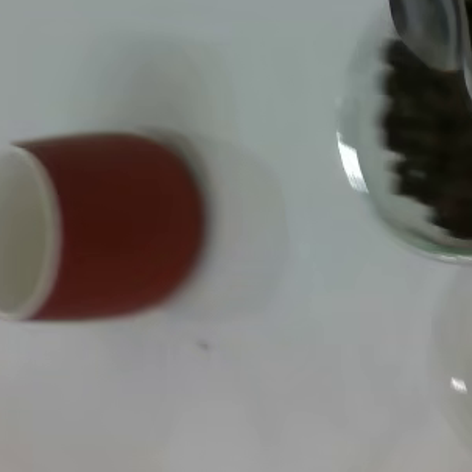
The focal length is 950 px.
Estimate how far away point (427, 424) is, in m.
0.37
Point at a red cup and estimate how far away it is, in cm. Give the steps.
Pixel: (84, 221)
Edges: (83, 136), (88, 317)
Span in pixels = sqrt((88 - 83)**2 + (317 - 136)**2) = 181 px
Real span ~ 8.3 cm
Depth = focal length * real span / span in pixels = 950 * 8.3 / 181 = 43.6 cm
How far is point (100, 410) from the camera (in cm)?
52.3
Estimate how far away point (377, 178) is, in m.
0.31
